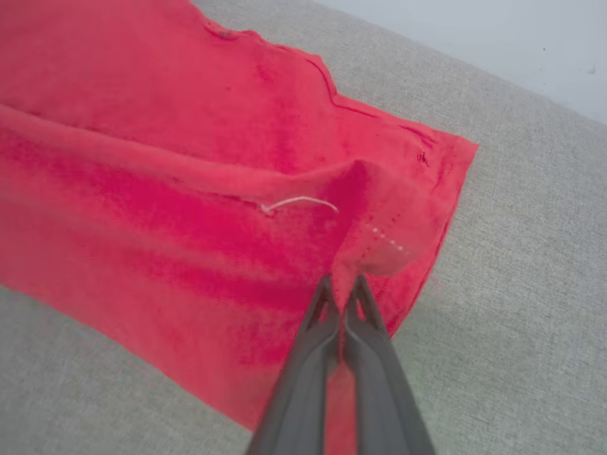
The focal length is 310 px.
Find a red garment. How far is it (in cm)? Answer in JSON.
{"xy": [133, 124], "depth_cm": 18.7}
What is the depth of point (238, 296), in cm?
16.1
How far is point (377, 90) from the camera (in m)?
0.238
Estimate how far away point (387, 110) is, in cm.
23.0
